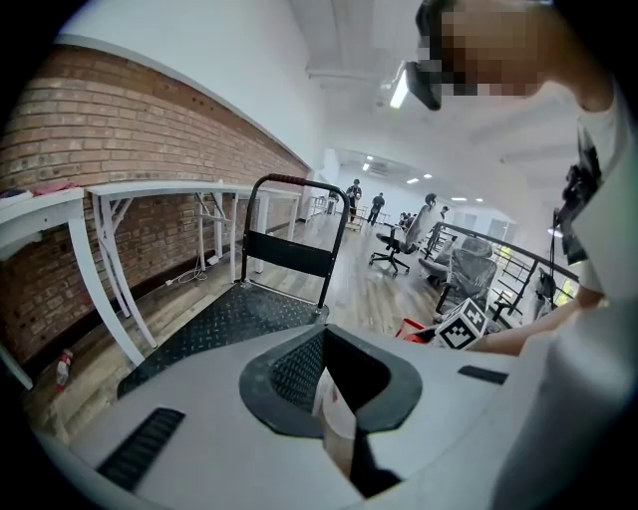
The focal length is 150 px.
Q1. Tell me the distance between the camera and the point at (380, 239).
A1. 6.8 feet

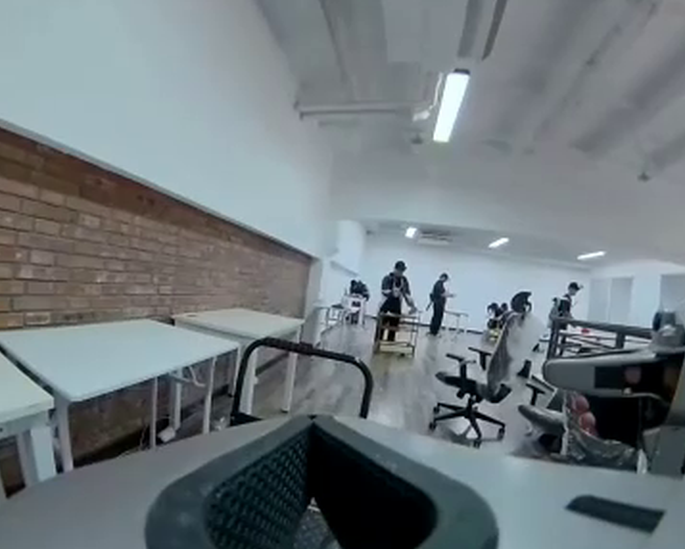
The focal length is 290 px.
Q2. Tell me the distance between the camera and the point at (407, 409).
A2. 8.4 feet

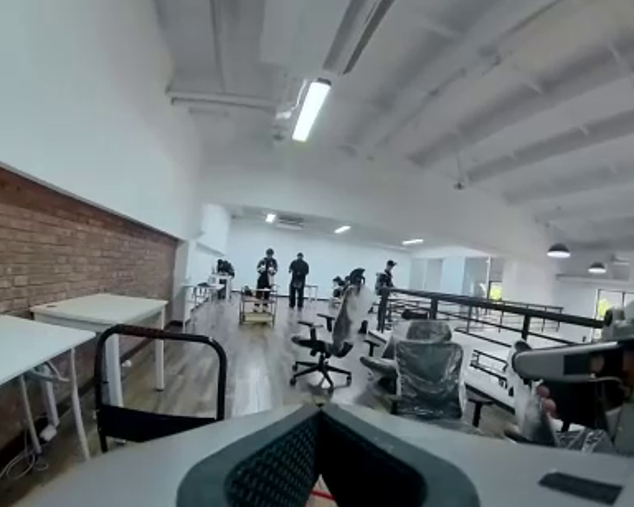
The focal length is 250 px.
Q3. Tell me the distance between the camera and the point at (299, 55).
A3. 5.5 feet

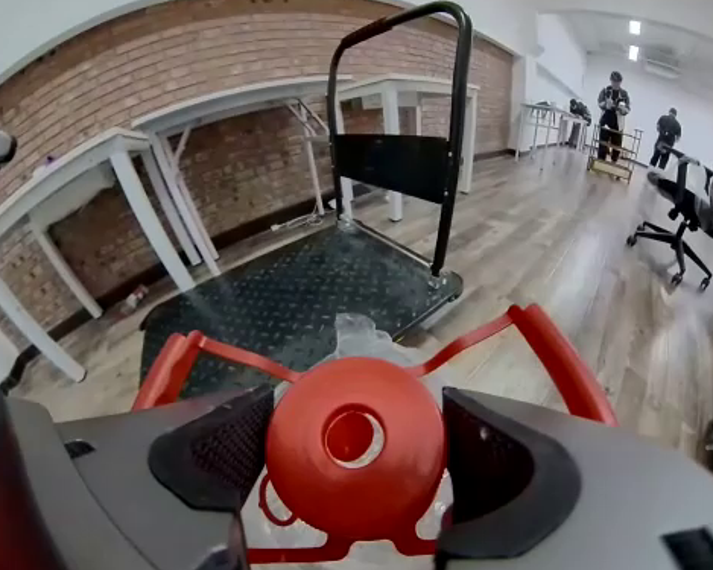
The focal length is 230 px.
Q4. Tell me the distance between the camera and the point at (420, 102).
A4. 4.1 feet

